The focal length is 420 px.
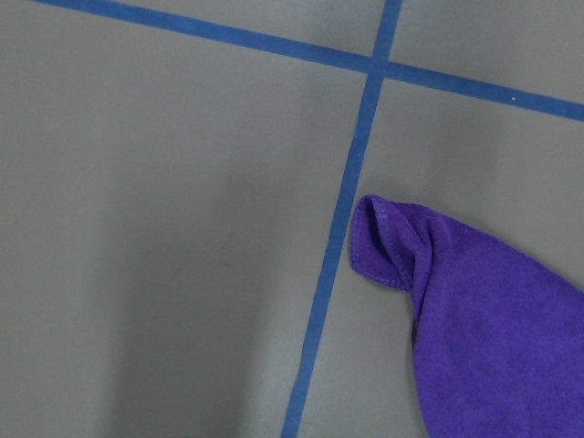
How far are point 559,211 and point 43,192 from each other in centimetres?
31.9

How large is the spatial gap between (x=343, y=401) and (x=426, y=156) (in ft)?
0.528

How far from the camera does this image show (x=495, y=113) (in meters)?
0.254

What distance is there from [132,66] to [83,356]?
185mm

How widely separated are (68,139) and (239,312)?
0.496 feet

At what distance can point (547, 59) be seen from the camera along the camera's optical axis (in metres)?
0.252

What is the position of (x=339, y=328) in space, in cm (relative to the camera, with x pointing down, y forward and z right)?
(7.0, 26.4, 2.9)

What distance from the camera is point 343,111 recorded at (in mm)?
256

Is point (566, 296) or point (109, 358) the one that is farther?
point (109, 358)

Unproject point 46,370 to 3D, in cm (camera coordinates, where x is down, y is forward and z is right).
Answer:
(9.8, 26.9, -15.8)

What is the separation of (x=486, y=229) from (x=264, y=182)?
14.0cm

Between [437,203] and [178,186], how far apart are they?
160 mm

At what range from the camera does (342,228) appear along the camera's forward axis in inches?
10.25

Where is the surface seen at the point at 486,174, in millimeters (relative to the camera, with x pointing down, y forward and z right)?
(-26, 257, 118)

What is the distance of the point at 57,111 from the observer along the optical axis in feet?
0.855

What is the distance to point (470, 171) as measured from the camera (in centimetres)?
25.7

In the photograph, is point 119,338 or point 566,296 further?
point 119,338

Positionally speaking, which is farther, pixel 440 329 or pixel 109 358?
pixel 109 358

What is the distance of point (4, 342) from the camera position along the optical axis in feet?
0.883

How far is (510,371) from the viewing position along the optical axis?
25.3cm

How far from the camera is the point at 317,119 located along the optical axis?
25.7 cm
